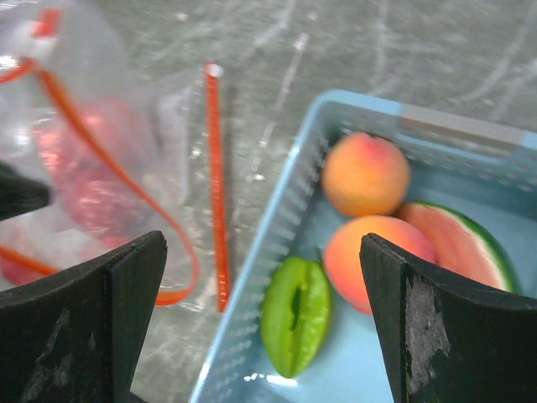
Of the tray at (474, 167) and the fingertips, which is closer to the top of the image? the tray at (474, 167)
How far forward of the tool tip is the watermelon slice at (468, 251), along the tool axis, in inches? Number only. 1.4
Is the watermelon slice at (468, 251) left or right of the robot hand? right
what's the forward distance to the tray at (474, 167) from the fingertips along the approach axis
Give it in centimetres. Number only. 10.3
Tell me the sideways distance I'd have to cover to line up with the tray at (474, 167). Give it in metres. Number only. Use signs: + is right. 0.161
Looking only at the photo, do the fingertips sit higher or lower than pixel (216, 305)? higher
